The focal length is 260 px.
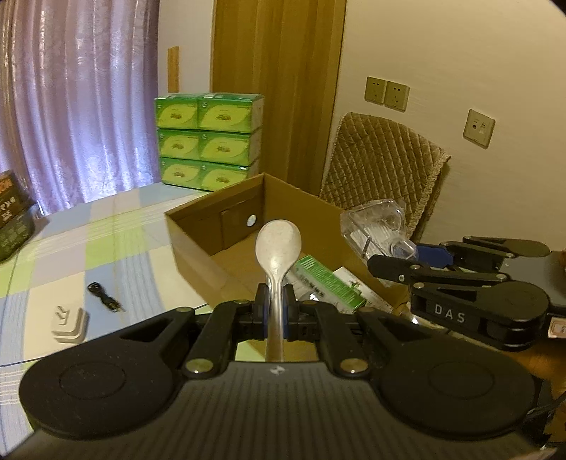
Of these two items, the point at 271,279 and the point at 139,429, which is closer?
the point at 139,429

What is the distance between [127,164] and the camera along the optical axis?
1.357 m

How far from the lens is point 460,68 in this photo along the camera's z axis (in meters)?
0.511

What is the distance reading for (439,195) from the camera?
0.717 meters

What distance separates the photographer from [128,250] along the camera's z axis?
0.479 m

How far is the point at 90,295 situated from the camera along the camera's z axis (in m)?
0.373

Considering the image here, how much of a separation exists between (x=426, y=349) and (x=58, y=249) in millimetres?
662

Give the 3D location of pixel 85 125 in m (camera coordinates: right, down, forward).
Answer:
(-1.056, -0.557, 1.090)

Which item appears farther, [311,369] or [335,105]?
[335,105]

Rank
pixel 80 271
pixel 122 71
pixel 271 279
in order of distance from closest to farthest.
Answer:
pixel 271 279 < pixel 80 271 < pixel 122 71

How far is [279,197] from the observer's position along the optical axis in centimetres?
49.8

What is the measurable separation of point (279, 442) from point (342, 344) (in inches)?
1.52

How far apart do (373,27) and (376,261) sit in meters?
0.894

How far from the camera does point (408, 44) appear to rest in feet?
1.996

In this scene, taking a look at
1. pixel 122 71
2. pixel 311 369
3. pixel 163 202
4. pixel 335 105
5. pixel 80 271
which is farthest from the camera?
pixel 122 71

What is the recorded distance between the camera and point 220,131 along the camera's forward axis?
585mm

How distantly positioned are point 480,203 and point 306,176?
684mm

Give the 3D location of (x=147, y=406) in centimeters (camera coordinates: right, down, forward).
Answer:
(-2.8, 3.9, 4.2)

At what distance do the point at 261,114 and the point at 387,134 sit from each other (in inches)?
16.29

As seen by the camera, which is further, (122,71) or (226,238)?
(122,71)

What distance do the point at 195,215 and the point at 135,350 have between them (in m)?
0.371

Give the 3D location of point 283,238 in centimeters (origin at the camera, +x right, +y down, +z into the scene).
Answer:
(0.3, 0.8, 18.1)

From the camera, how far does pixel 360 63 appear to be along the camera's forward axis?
30.85 inches
